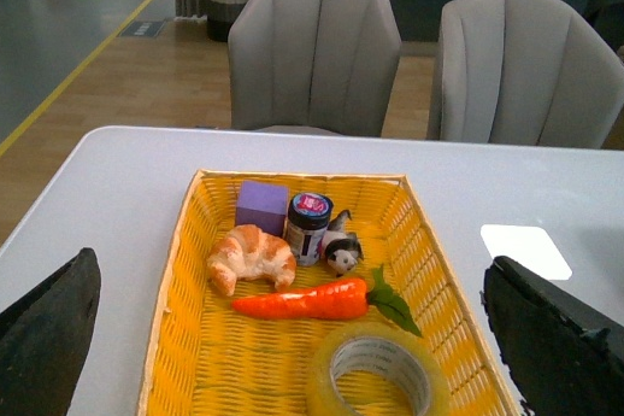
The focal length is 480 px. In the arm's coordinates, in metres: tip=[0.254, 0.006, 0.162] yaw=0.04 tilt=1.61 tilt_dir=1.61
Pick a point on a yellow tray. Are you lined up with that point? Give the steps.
Yellow tray: pixel (174, 355)
Spot straight below the gripper: below the image
Offset right in the image ~ -0.059 m
Offset up in the image ~ 0.208 m
Image right, in the arm's axes = (cos(yaw), sin(yaw)) = (cos(0.04), sin(0.04)) = (0.999, 0.040)
Image up, in the arm's axes = (-sin(yaw), cos(yaw)) = (-0.040, 0.999)
Move = offset right * image right + offset up * image up = -0.059 * (0.999, 0.040) + 0.208 * (-0.040, 0.999) = (-0.067, 0.205) m
Target = tip + move = (0.254, 0.006) + (-0.067, 0.205) = (0.187, 0.211) m
Distance to move = sqrt((-0.067)**2 + 0.205**2) = 0.216 m
Lined up (within 0.02 m)? 0.216 >= 0.02, so no
